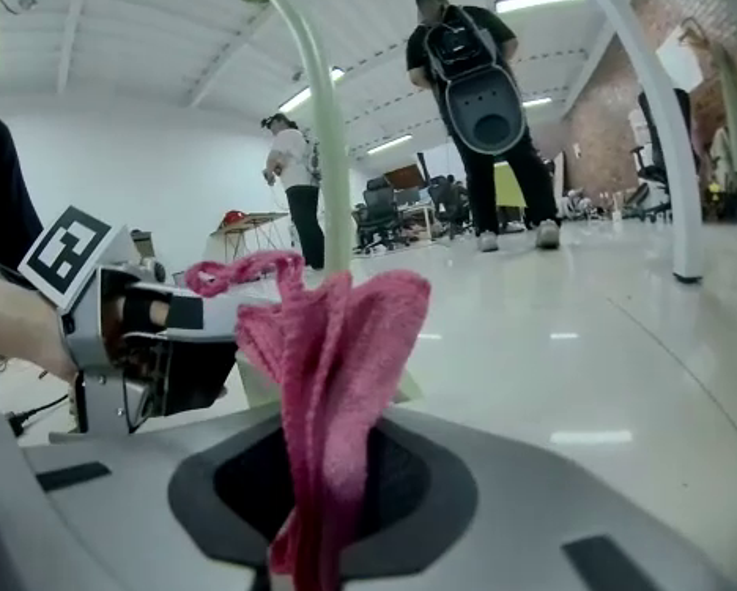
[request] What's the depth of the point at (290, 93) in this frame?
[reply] 301 centimeters
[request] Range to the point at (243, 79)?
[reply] 232 centimeters
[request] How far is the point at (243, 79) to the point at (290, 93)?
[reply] 88 centimeters
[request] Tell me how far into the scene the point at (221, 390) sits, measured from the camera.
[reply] 17 centimeters
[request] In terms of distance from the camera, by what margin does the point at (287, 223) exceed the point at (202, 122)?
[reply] 150 centimeters
